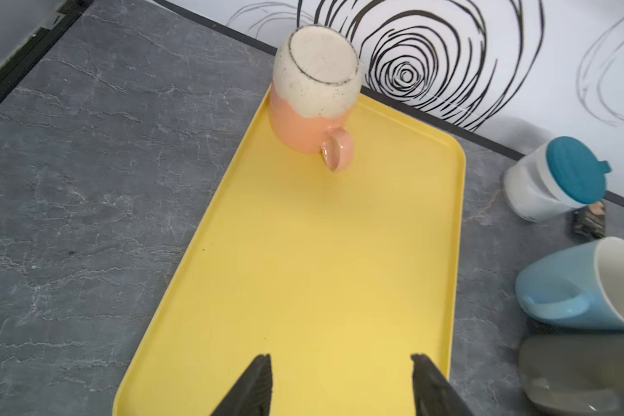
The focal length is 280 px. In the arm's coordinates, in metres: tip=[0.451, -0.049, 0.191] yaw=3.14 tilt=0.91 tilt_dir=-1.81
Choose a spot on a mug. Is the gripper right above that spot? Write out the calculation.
Mug: pixel (315, 93)
Where the gripper would land: (280, 349)
Gap right in the picture ≈ 0.006 m
Gap up in the picture ≈ 0.199 m
Picture right, in the arm's axes = (cos(yaw), sin(yaw)) = (cos(3.14), sin(3.14)) = (-1.000, 0.002)
Picture up, in the arm's axes = (-sin(yaw), cos(yaw)) = (-0.002, -1.000)
Move = gap right · picture right + gap up · picture up = 0.006 · (-1.000, 0.002) + 0.199 · (-0.002, -1.000) = (-0.006, -0.199) m
New position = tip + move = (0.451, -0.049) + (-0.006, -0.199) = (0.445, -0.248) m
Length of the move = √((-0.006)² + (-0.199)²) = 0.199 m
Lined up (within 0.02 m)? 0.199 ≥ 0.02, so no
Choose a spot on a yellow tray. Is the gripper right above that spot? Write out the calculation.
Yellow tray: pixel (312, 276)
Where the gripper would land: (280, 349)
Gap right in the picture ≈ 0.026 m
Gap up in the picture ≈ 0.062 m
Picture right, in the arm's axes = (cos(yaw), sin(yaw)) = (cos(3.14), sin(3.14)) = (-1.000, 0.002)
Picture up, in the arm's axes = (-sin(yaw), cos(yaw)) = (-0.002, -1.000)
Move = gap right · picture right + gap up · picture up = 0.026 · (-1.000, 0.002) + 0.062 · (-0.002, -1.000) = (-0.026, -0.062) m
New position = tip + move = (0.451, -0.049) + (-0.026, -0.062) = (0.425, -0.111) m
Length of the move = √((-0.026)² + (-0.062)²) = 0.067 m
Lined up (within 0.02 m)? 0.067 ≥ 0.02, so no
